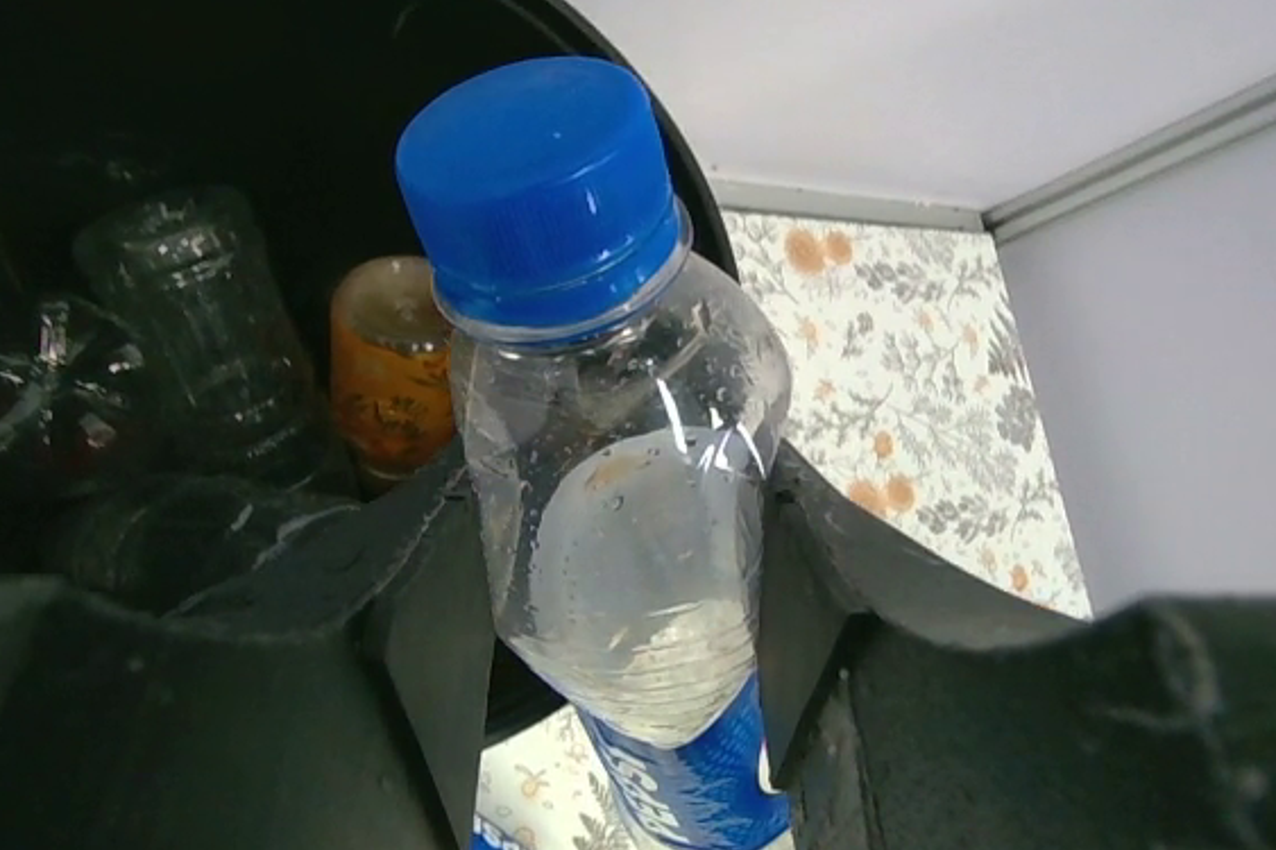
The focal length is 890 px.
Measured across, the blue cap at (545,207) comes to 3.0 centimetres.
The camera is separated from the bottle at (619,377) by 11.0 centimetres.
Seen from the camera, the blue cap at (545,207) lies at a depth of 9.5 centimetres.
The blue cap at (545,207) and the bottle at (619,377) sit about 2.5 centimetres from each other.
